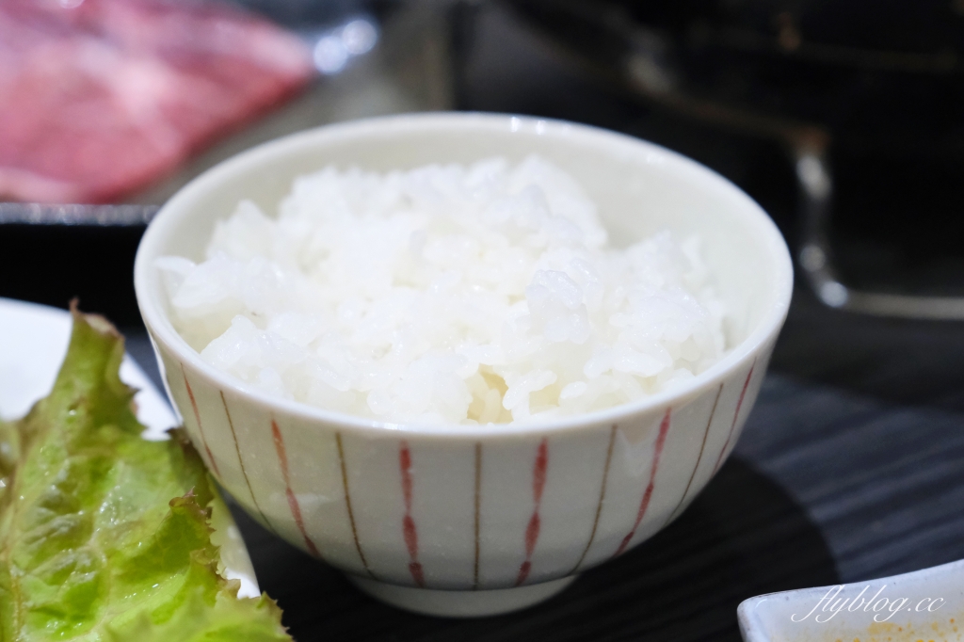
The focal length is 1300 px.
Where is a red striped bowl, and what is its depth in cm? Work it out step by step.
Position in the image: (477, 475)
Opposite edges: (193, 432), (776, 335)
Span in pixels = sqrt((776 - 193)^2 + (432 - 335)^2) = 591 px
Real span: about 9.8 cm
Depth = focal length * real span / span in pixels = 1300 * 9.8 / 591 = 21.6 cm
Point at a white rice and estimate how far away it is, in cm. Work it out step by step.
Position in the image: (446, 298)
Opposite edges: (168, 283), (720, 311)
Span in pixels = sqrt((720 - 168)^2 + (311 - 283)^2) = 553 px
Real span: about 10.0 cm
Depth = focal length * real span / span in pixels = 1300 * 10.0 / 553 = 23.5 cm
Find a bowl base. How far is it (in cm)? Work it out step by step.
Position in the image: (459, 598)
Opposite edges: (348, 578), (564, 588)
Span in pixels = sqrt((564 - 348)^2 + (588 - 578)^2) = 216 px
Real span: about 3.9 cm
Depth = focal length * real span / span in pixels = 1300 * 3.9 / 216 = 23.5 cm
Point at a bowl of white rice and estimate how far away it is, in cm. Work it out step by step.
Position in the image: (463, 345)
Opposite edges: (154, 340), (771, 350)
Span in pixels = sqrt((771 - 154)^2 + (350 - 340)^2) = 617 px
Real span: about 10.8 cm
Depth = focal length * real span / span in pixels = 1300 * 10.8 / 617 = 22.8 cm
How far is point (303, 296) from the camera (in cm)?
24.4
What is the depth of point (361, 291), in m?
0.245
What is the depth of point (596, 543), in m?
0.217
